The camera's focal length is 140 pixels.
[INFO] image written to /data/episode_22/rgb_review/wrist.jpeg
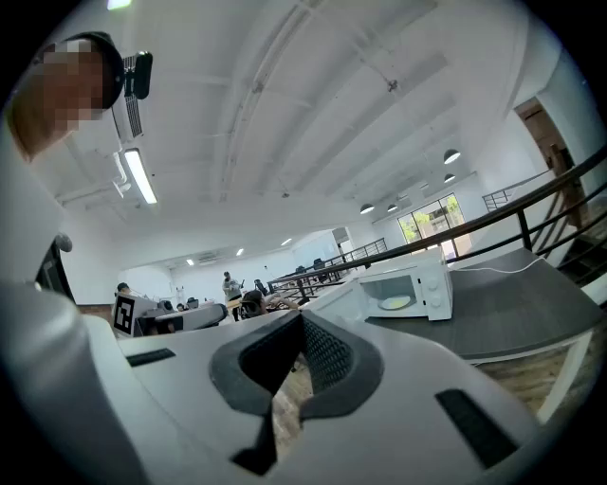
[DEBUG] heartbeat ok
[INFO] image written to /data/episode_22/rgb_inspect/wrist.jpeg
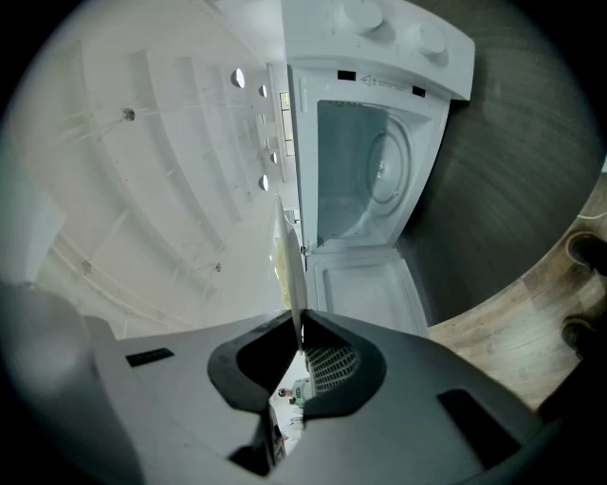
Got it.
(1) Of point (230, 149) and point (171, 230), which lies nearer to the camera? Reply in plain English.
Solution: Depth-wise, of point (230, 149) and point (171, 230), the nearer is point (171, 230).
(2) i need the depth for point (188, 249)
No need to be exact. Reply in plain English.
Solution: From the lens, point (188, 249) is about 9 ft away.
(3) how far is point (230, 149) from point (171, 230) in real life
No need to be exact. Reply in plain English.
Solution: The actual distance between point (171, 230) and point (230, 149) is close to 12 ft.
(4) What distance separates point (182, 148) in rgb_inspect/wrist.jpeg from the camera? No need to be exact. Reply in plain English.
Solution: The depth of point (182, 148) in rgb_inspect/wrist.jpeg is 8 ft.
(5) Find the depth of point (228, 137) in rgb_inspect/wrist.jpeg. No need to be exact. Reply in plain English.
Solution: The depth of point (228, 137) in rgb_inspect/wrist.jpeg is 13 ft.
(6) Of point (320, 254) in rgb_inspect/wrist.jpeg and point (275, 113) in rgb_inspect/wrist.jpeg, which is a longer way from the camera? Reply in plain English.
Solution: Between point (275, 113) in rgb_inspect/wrist.jpeg and point (320, 254) in rgb_inspect/wrist.jpeg, the one that lies farther from the camera is point (275, 113) in rgb_inspect/wrist.jpeg.
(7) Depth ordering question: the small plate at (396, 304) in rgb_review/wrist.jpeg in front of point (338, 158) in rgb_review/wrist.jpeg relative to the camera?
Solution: yes
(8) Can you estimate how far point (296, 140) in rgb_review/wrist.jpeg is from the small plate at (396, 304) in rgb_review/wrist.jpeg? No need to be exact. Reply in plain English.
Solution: The Euclidean distance from the small plate at (396, 304) in rgb_review/wrist.jpeg to point (296, 140) in rgb_review/wrist.jpeg measures 11 ft.
